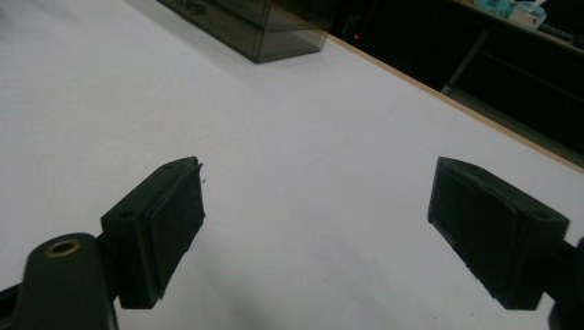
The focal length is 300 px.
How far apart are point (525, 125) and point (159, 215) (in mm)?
1716

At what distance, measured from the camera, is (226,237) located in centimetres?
15.3

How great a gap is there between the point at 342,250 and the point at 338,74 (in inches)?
9.94

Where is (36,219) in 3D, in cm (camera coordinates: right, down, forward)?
(-11.3, 2.4, 13.2)

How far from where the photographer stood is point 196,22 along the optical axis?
34.8cm

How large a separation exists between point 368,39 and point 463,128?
1647 mm

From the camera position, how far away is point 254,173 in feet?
0.637

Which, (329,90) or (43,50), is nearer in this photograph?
(43,50)

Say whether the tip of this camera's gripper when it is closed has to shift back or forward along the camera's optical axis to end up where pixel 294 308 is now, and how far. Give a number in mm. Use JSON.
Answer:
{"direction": "forward", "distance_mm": 24}

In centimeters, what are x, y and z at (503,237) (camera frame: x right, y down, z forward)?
(5.2, 1.8, 7.3)

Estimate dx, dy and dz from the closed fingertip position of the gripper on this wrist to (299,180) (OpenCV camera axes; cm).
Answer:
(-0.3, 0.4, 8.9)

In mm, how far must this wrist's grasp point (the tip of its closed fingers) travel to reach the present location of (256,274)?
61

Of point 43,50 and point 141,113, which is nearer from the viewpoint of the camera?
point 141,113

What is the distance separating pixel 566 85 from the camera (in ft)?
4.039

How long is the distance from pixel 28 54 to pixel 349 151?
0.254 metres

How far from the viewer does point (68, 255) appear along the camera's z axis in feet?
0.185

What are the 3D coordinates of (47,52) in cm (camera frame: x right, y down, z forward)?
(-18.8, -8.6, 22.9)

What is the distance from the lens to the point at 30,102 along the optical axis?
0.605 ft

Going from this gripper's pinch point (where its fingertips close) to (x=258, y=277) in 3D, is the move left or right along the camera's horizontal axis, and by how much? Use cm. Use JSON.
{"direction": "left", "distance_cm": 2.5}

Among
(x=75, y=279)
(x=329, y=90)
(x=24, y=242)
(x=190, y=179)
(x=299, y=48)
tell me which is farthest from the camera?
(x=299, y=48)

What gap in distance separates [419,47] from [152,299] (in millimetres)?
1751

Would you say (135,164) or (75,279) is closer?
(75,279)

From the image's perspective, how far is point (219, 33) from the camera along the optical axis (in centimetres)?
33.3

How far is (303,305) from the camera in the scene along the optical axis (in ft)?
0.455

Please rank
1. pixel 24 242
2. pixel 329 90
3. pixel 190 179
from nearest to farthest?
pixel 190 179, pixel 24 242, pixel 329 90

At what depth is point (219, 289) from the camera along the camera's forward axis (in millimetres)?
133

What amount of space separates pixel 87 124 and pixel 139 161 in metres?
0.045
